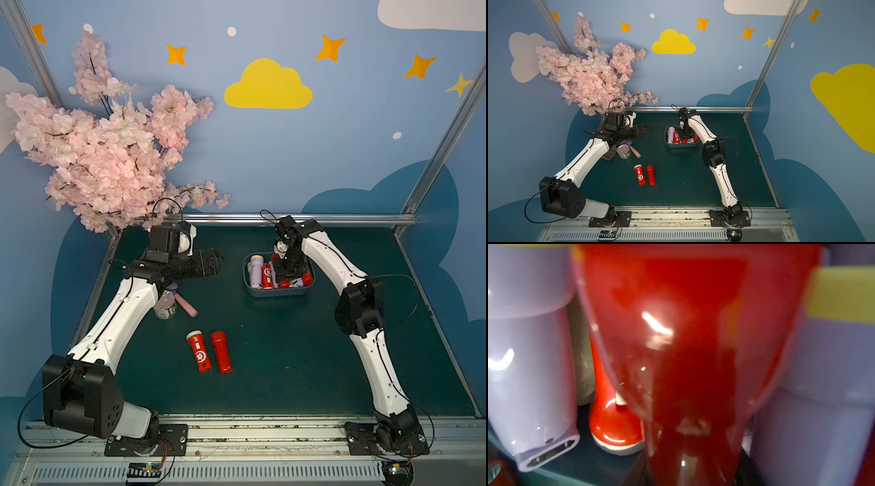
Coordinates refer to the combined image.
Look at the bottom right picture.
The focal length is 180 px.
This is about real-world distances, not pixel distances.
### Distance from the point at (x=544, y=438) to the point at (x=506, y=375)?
3.7 cm

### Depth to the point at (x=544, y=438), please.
9.6 cm

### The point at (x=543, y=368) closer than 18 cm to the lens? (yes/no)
yes

